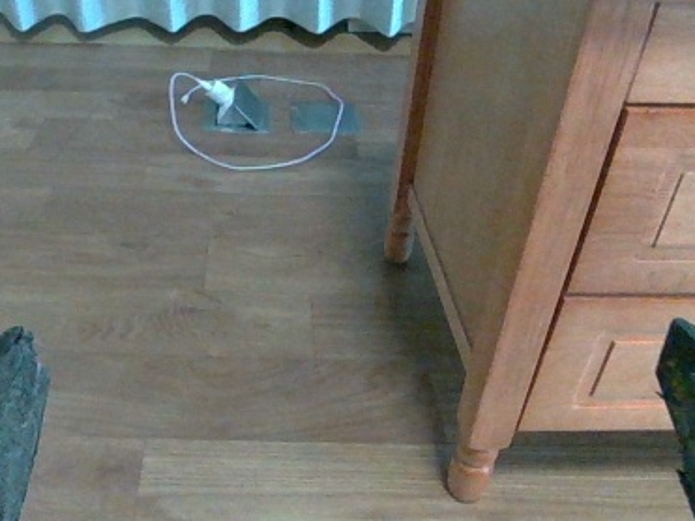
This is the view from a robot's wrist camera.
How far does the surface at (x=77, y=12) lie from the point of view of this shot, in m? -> 1.466 m
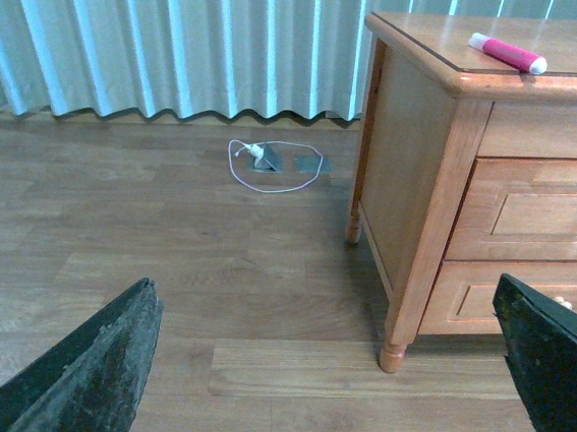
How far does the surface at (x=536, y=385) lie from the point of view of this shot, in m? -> 0.085 m
